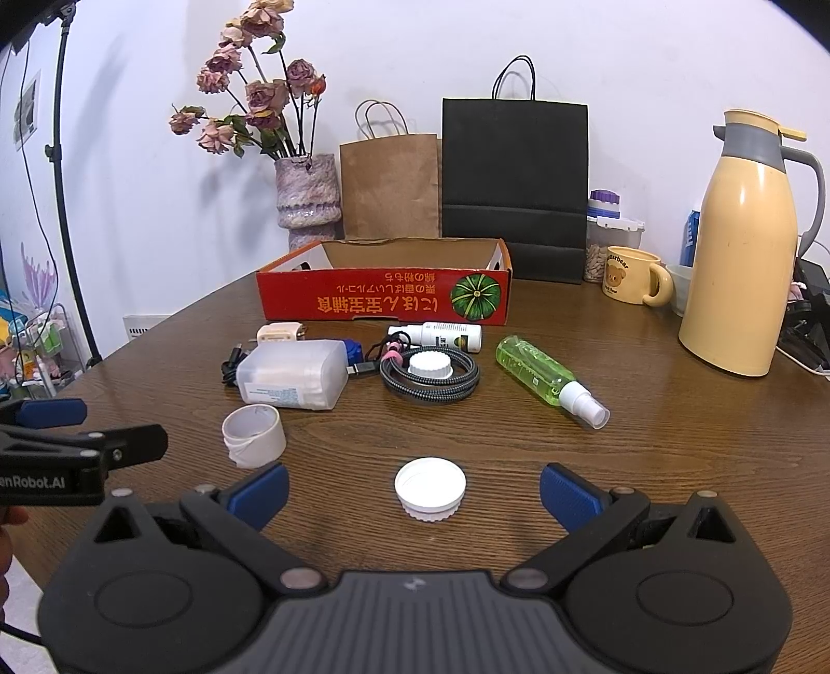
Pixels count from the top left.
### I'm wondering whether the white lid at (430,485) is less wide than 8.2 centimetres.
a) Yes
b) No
a

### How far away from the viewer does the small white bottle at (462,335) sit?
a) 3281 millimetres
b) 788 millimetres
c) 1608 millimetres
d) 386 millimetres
d

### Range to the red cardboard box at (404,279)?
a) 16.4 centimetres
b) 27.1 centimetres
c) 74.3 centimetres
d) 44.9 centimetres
d

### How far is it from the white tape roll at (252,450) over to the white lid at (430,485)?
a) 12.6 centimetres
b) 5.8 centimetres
a

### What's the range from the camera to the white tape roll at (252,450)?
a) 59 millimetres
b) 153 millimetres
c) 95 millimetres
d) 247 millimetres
d

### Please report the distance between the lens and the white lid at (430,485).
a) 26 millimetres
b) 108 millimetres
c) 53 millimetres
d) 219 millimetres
d

